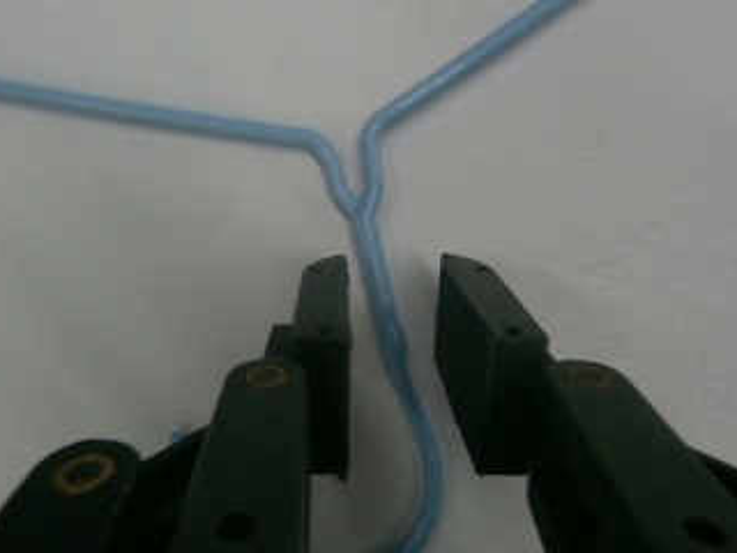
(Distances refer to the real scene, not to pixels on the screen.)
Distance from the spot at pixel (162, 86) to the spot at pixel (371, 282)?
=> 0.07 meters
I'd like the distance from the camera to the spot at pixel (162, 86).
=> 0.12 meters
Could you tell me how far apart the spot at pixel (240, 273) and the spot at pixel (687, 229) really are?
=> 0.10 meters
